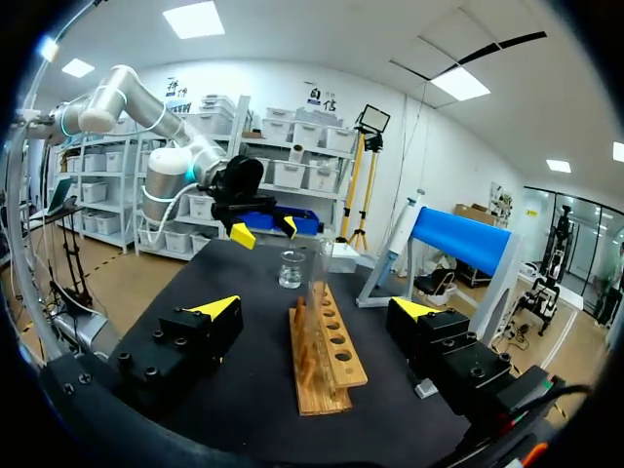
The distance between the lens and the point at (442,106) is 2.29 metres.
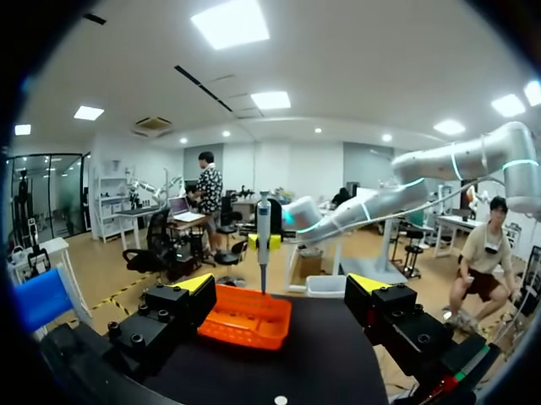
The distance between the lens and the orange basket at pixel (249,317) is 0.46 metres.
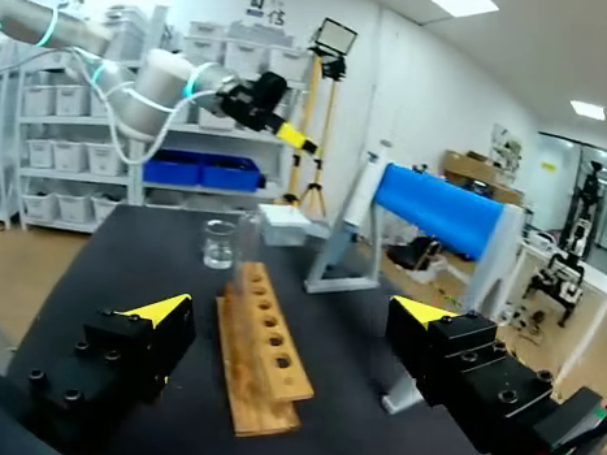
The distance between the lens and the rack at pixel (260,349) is 0.26 metres.
